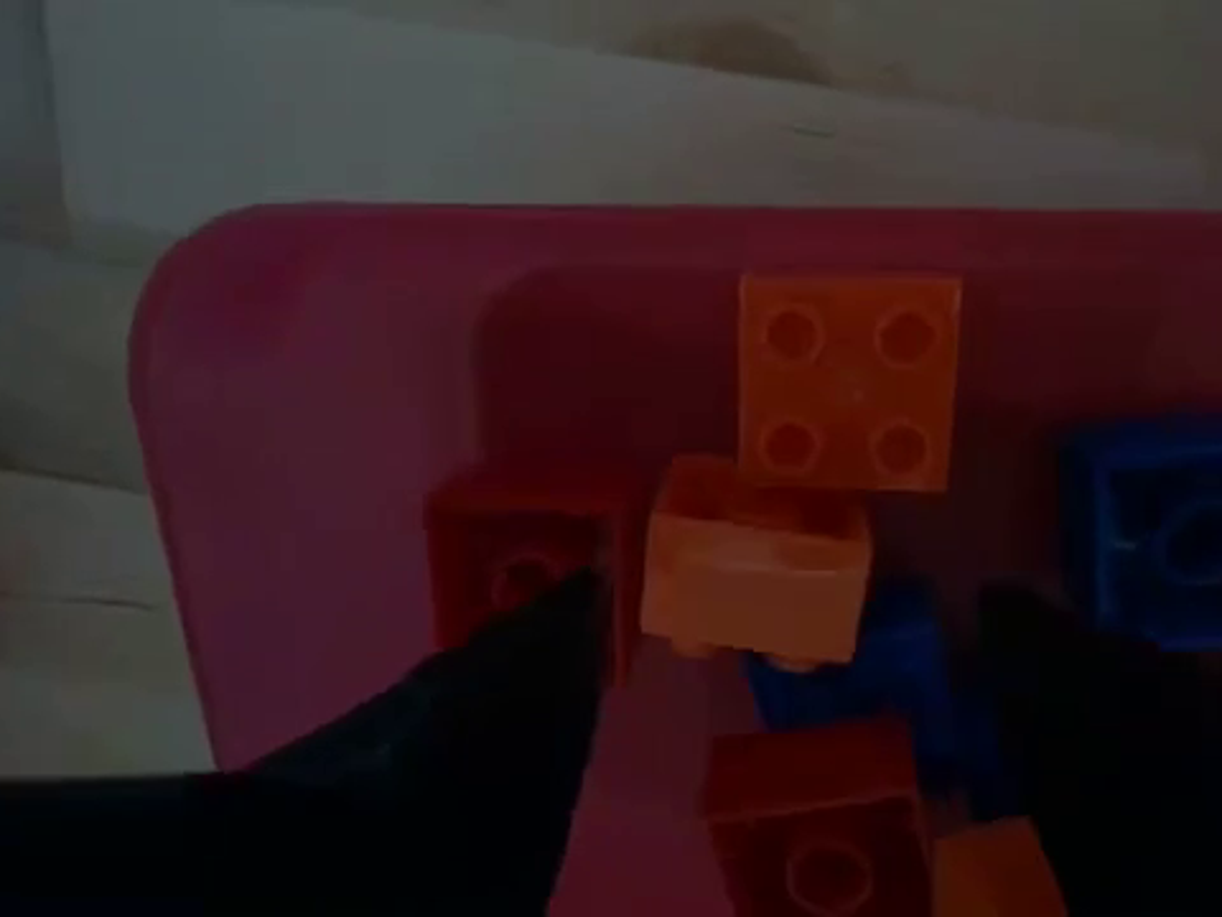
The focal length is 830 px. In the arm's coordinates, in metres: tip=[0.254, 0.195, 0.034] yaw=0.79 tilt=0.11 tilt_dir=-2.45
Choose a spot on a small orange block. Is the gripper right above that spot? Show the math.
Small orange block: at (759, 566)
Going straight down, the gripper lands at: (801, 580)
Gap right in the image ≈ -0.006 m
Gap up in the image ≈ 0.001 m
Image right, in the arm's axes = (cos(yaw), sin(yaw)) = (cos(0.79), sin(0.79)) = (0.704, 0.710)
Image up, in the arm's axes = (-sin(yaw), cos(yaw)) = (-0.710, 0.704)
Move = gap right · image right + gap up · image up = -0.006 · (0.704, 0.710) + 0.001 · (-0.710, 0.704) = (-0.005, -0.004) m
Goal = tip + move = (0.254, 0.195) + (-0.005, -0.004) = (0.249, 0.191) m
Distance to move = √((-0.005)² + (-0.004)²) = 0.006 m
Lined up (within 0.02 m)? 0.006 < 0.02, so yes
